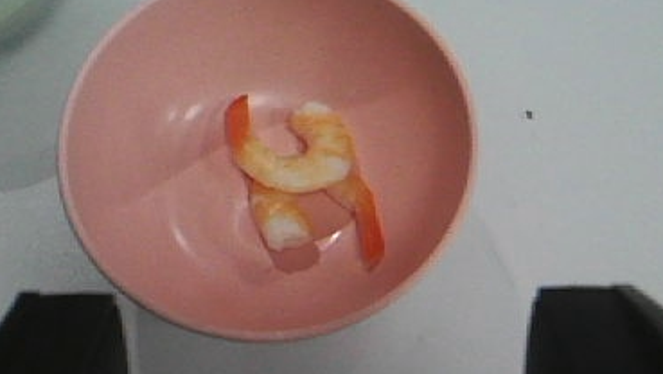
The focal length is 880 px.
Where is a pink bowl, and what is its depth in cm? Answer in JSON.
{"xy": [286, 33], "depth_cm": 33.1}
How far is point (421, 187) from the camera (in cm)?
30.8
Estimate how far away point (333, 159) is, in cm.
32.2
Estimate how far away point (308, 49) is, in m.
0.335
